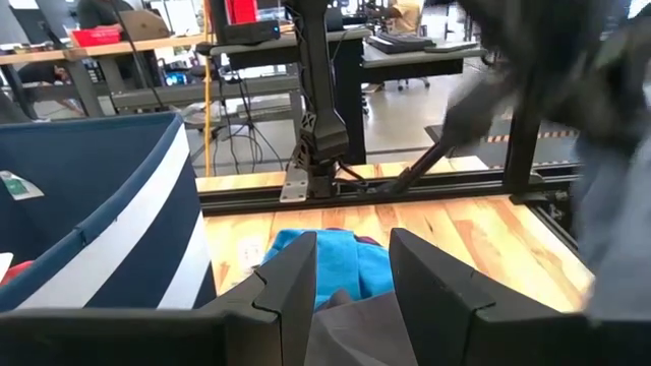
In this photo, the way the dark grey garment near (358, 331) must go, left or right, to reach the bin near (109, 234) is left.
toward the dark grey garment near (358, 331), the camera-relative depth direction for the bin near (109, 234): farther
